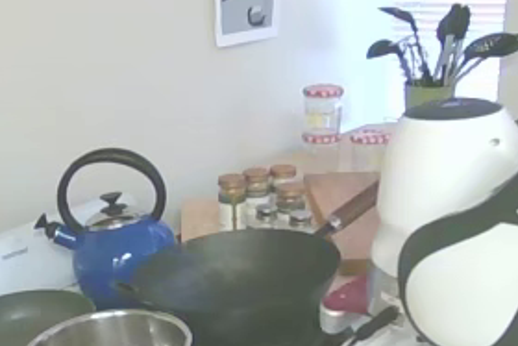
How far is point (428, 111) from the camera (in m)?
0.520
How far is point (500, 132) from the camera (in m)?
0.498
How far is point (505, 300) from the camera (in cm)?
41.1
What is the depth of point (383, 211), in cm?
55.9
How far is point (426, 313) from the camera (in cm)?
44.6
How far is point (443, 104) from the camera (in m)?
0.534
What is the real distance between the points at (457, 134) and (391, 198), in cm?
6.9
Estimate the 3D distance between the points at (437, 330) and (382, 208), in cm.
14.3
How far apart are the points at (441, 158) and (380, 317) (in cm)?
13.5
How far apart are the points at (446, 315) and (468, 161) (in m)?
0.130
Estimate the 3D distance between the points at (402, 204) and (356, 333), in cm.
10.3
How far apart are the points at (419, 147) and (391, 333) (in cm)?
15.4
